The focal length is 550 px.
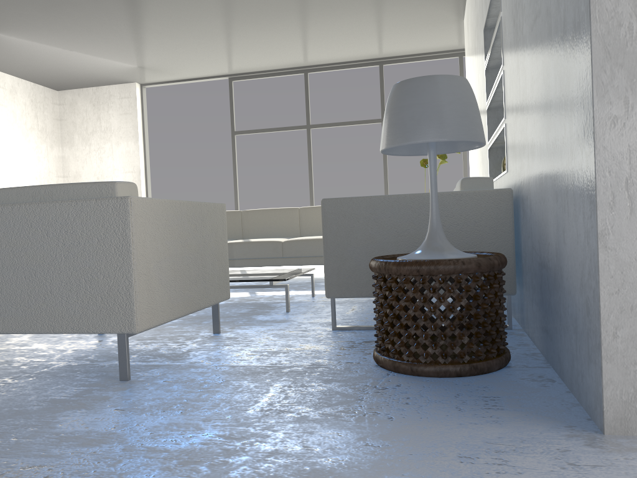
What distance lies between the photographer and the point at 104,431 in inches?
52.4

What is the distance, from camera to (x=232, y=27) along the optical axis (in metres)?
5.53

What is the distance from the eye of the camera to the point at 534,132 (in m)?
1.87

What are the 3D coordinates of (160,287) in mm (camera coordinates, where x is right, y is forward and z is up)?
(-544, 1896, -166)

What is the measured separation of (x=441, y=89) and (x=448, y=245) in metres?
0.50

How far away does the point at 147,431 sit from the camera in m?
1.32

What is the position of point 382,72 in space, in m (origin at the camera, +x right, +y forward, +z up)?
(0.80, 6.84, 2.06)

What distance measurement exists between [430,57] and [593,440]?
20.4 ft

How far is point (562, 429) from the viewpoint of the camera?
1.22m

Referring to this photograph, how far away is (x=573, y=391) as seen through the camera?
1.44 meters

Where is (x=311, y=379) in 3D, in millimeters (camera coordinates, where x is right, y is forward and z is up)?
(-22, 1704, -433)

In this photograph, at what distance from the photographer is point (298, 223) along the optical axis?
202 inches

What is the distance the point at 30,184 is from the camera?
7.07 m

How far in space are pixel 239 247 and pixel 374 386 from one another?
3145 millimetres

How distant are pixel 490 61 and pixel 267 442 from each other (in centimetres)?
286

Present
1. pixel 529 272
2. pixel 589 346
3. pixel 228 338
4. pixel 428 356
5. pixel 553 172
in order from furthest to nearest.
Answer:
pixel 228 338 > pixel 529 272 > pixel 428 356 > pixel 553 172 > pixel 589 346

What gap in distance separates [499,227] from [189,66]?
5.51 metres

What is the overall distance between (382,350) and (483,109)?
2.51 m

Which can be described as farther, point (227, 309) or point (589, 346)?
point (227, 309)

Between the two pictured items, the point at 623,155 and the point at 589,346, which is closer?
the point at 623,155

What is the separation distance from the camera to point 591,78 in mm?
1162

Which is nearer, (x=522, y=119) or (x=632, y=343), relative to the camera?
(x=632, y=343)

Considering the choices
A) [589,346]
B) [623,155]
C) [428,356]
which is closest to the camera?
[623,155]
